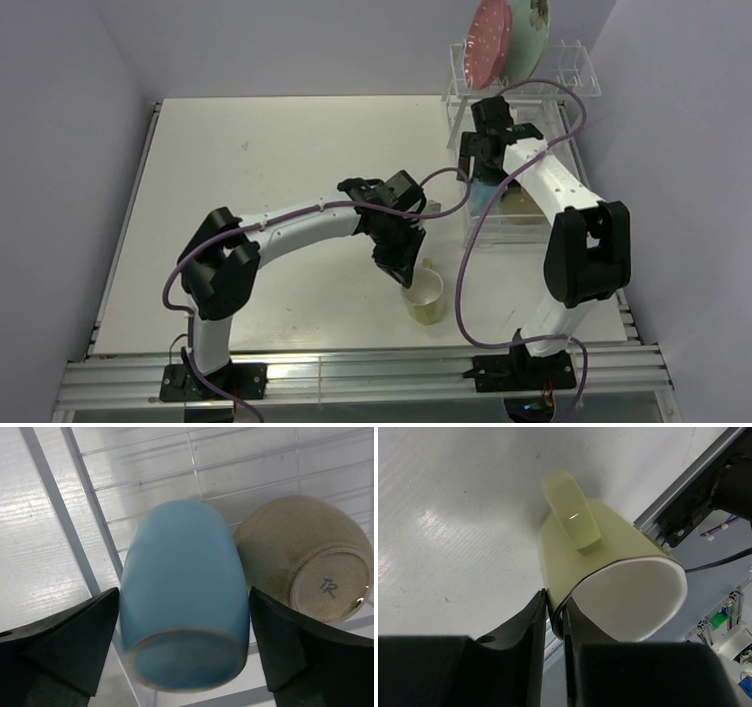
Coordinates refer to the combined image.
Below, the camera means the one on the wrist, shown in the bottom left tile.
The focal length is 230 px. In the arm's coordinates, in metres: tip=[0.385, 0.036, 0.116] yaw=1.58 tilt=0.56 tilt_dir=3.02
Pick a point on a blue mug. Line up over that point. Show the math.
Blue mug: at (184, 590)
Spot straight below the gripper: (183, 594)
Offset right in the picture ≈ -0.001 m
Offset up in the picture ≈ 0.017 m
Picture right, in the arm's axes = (cos(yaw), sin(yaw)) = (cos(1.58), sin(1.58)) = (-0.009, 1.000)
Picture up, in the arm's axes = (-sin(yaw), cos(yaw)) = (-1.000, -0.009)
Move = offset right · picture right + offset up · picture up = -0.001 · (-0.009, 1.000) + 0.017 · (-1.000, -0.009) = (-0.017, -0.001) m
New position = tip + move = (0.385, 0.036) + (-0.017, -0.001) = (0.368, 0.035) m
Distance to move = √((-0.017)² + (-0.001)²) = 0.017 m
Lined up already (within 0.02 m)? 0.017 < 0.02, so yes
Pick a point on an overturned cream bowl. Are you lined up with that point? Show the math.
Overturned cream bowl: at (304, 562)
Spot straight below the gripper: (183, 594)
Offset right in the picture ≈ 0.076 m
Offset up in the picture ≈ 0.021 m
Picture right, in the arm's axes = (cos(yaw), sin(yaw)) = (cos(1.58), sin(1.58)) = (-0.009, 1.000)
Picture up, in the arm's axes = (-sin(yaw), cos(yaw)) = (-1.000, -0.009)
Move = offset right · picture right + offset up · picture up = 0.076 · (-0.009, 1.000) + 0.021 · (-1.000, -0.009) = (-0.022, 0.076) m
New position = tip + move = (0.385, 0.036) + (-0.022, 0.076) = (0.363, 0.112) m
Distance to move = √((-0.022)² + 0.076²) = 0.079 m
Lined up (within 0.02 m)? 0.079 ≥ 0.02, so no
